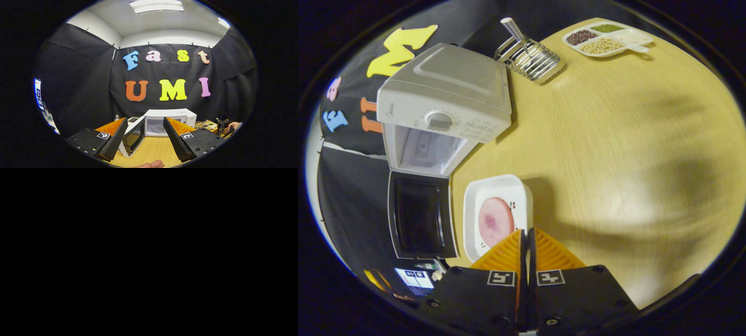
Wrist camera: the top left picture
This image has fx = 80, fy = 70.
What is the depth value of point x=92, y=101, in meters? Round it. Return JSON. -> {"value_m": 0.67}
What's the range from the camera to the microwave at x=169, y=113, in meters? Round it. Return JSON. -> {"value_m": 0.54}
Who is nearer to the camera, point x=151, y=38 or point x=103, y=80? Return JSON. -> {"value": "point x=103, y=80"}
